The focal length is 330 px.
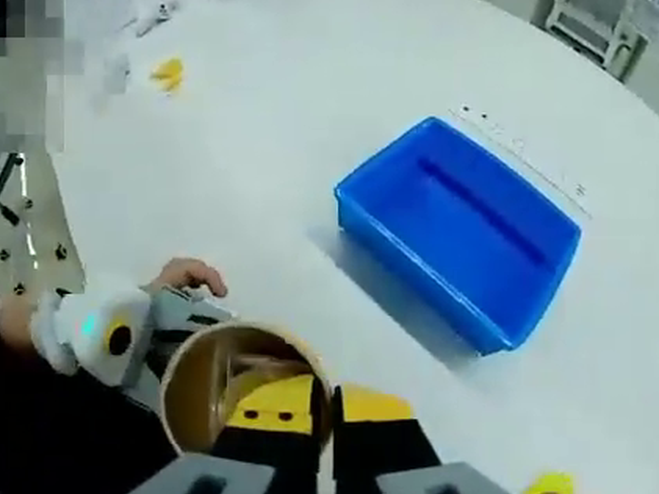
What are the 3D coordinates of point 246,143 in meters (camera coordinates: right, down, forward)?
(-0.119, -0.148, 0.445)

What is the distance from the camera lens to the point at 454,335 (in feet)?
1.048

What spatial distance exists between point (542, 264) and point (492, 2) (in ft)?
7.643

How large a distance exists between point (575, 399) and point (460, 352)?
0.549 ft

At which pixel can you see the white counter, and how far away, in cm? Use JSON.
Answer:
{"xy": [327, 93], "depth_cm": 49.1}

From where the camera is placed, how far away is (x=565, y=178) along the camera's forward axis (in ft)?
1.339

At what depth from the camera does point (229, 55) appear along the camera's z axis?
1.849 feet

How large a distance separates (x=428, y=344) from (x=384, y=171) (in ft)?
0.627

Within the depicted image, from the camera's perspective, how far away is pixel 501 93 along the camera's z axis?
19.59 inches

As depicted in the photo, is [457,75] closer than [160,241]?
No

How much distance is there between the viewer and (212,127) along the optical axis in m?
0.464

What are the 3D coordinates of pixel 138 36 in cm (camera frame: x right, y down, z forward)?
(-53.5, -57.3, 66.4)

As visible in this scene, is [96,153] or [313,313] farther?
[96,153]

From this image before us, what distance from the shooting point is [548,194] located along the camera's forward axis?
39.5 centimetres

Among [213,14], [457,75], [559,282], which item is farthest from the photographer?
[213,14]

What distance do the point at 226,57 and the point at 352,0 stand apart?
0.392 meters

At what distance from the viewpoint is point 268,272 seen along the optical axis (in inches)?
14.02

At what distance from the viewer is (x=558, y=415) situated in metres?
0.268
